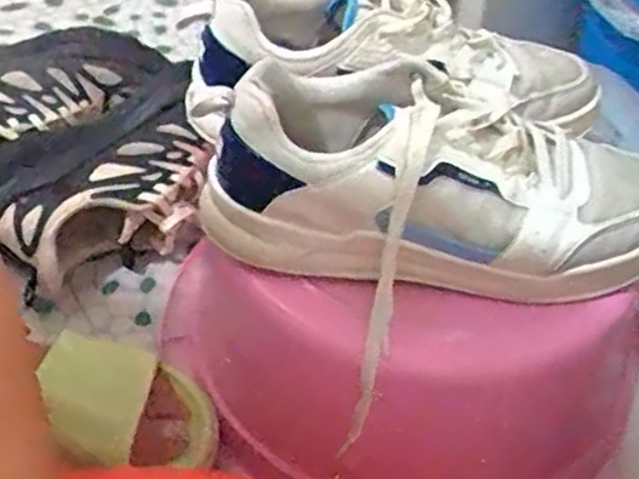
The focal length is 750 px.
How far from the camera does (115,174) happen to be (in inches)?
25.13

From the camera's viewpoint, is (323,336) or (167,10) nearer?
(323,336)

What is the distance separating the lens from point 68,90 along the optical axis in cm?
72.8

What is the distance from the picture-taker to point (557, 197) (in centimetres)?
43.6

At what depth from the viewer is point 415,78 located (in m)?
0.45

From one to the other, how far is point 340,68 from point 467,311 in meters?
0.17

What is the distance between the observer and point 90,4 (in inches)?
40.85

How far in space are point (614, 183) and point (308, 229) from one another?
0.628 feet

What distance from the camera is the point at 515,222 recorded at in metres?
0.43

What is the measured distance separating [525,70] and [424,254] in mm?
184

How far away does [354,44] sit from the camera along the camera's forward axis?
47.5 cm

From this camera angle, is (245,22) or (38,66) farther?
(38,66)

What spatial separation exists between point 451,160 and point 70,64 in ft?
1.52

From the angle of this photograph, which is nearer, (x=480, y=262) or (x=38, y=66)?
(x=480, y=262)

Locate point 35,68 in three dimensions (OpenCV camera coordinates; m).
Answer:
(-0.273, -0.164, 0.726)

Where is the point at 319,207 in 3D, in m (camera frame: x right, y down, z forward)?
(0.000, -0.018, 0.419)

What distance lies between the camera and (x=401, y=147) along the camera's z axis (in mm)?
403

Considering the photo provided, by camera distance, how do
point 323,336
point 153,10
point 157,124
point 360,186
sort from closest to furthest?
point 360,186, point 323,336, point 157,124, point 153,10

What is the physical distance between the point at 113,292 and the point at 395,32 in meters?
0.34

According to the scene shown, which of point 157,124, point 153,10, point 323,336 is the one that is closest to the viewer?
point 323,336

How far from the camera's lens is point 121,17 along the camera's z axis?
101.6 centimetres

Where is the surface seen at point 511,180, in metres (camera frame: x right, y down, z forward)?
(0.111, -0.034, 0.431)

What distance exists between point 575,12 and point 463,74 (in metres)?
0.35
